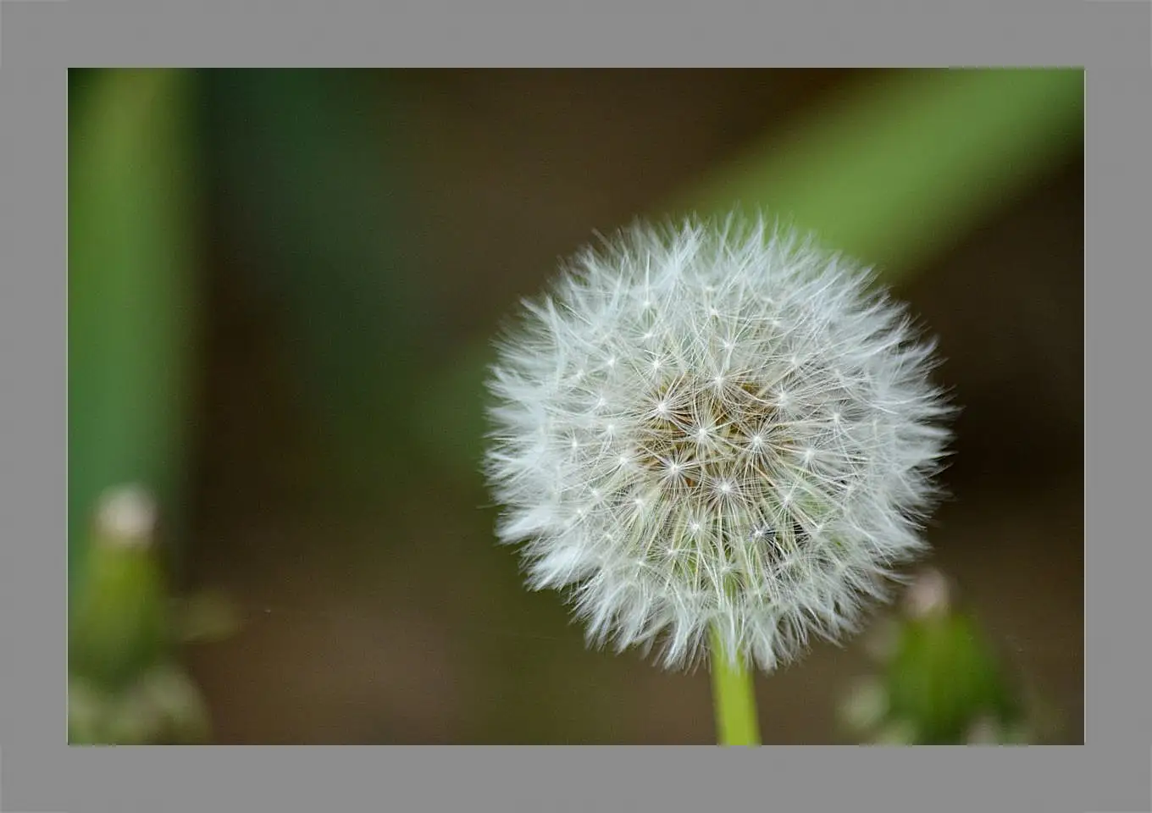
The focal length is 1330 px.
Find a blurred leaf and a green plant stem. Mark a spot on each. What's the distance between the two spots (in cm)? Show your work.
Blurred leaf: at (860, 185), depth ~ 15.5 cm
Green plant stem: at (733, 698), depth ~ 13.8 cm
Gap across the image ~ 5.9 cm
Depth gap = 15.5 - 13.8 = 1.7 cm
Straight-line distance = sqrt(gap across the image**2 + depth gap**2) = sqrt(5.9**2 + 1.7**2) = 6.1 cm
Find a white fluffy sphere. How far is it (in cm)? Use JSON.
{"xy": [714, 439], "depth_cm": 12.2}
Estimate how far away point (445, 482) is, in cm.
15.9
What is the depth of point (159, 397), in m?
0.156
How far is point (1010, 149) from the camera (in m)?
0.150
